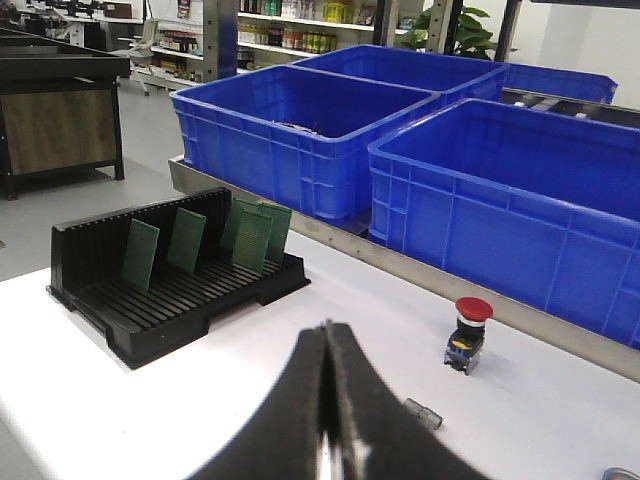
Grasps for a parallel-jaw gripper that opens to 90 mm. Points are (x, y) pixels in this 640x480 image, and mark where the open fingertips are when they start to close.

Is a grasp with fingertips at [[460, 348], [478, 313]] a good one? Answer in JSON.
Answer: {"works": true}

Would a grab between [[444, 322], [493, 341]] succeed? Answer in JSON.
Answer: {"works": true}

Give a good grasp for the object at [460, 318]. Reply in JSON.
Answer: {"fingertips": [[441, 322], [498, 338]]}

